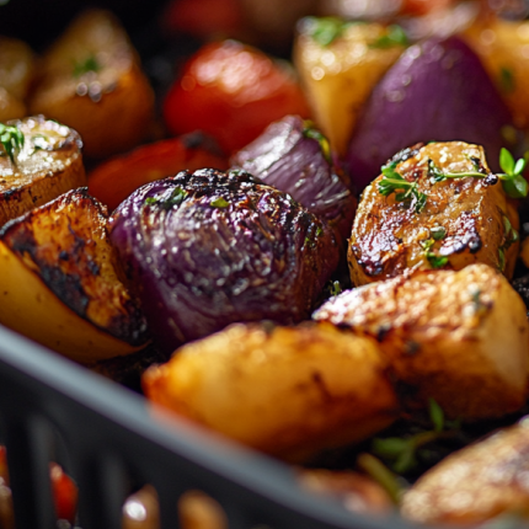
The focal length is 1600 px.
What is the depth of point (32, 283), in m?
0.304
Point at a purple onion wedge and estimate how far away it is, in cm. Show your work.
Position in the image: (220, 255)
Opposite edges: (110, 240), (336, 262)
Apparent size = √((336 − 110)² + (262 − 240)²) = 227 px
Real size ≈ 4.4 cm
Distance = focal length × real size / apparent size = 1600 × 4.4 / 227 = 31.0 cm
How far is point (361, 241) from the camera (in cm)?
32.3
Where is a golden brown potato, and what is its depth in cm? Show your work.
Position in the image: (278, 388)
Opposite edges: (143, 378), (394, 395)
Apparent size = √((394 − 143)² + (395 − 378)²) = 252 px
Real size ≈ 4.5 cm
Distance = focal length × real size / apparent size = 1600 × 4.5 / 252 = 28.6 cm
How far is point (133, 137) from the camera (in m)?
0.384
